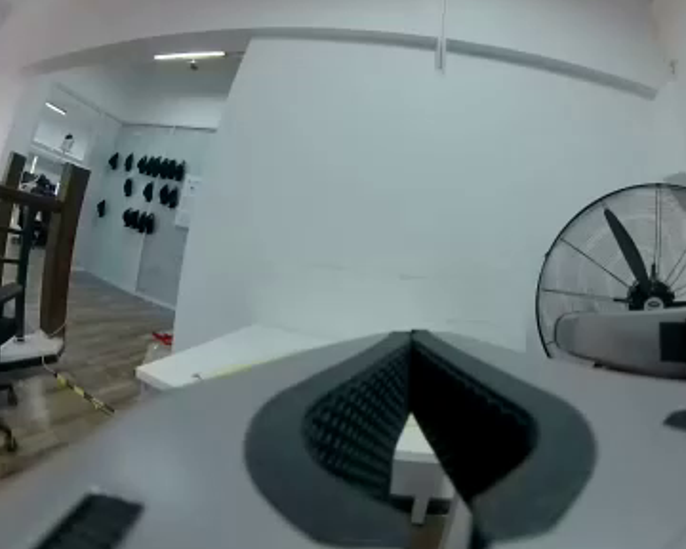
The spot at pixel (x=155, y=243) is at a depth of 3891 mm.
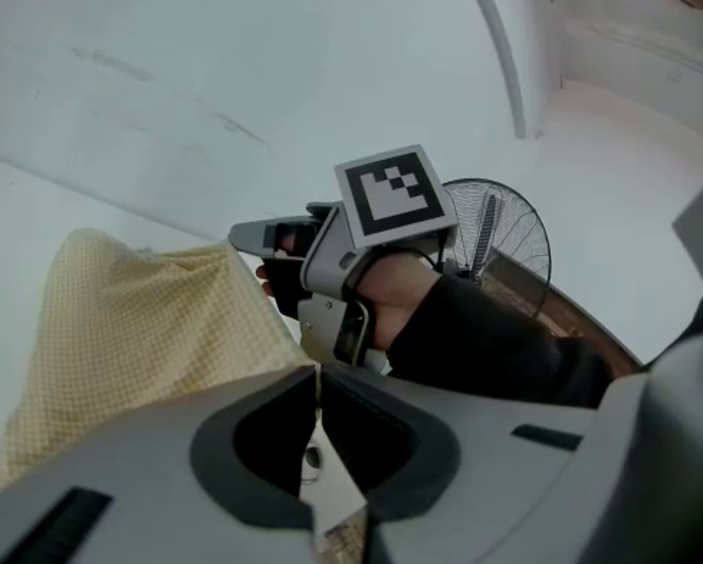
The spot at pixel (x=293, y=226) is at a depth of 156 mm.
